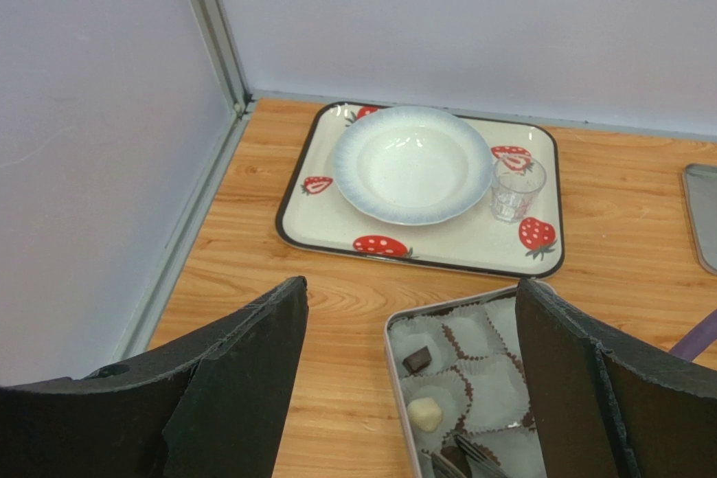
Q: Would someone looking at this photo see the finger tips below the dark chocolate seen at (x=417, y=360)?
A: No.
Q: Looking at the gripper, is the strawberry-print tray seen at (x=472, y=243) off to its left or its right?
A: Right for the strawberry-print tray seen at (x=472, y=243).
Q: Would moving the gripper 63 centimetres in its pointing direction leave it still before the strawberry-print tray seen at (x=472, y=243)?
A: no
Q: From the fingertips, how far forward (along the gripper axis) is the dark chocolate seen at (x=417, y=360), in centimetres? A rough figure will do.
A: Roughly 11 centimetres.
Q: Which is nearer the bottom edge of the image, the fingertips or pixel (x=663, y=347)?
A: Pixel (x=663, y=347) is nearer the bottom of the image than the fingertips.
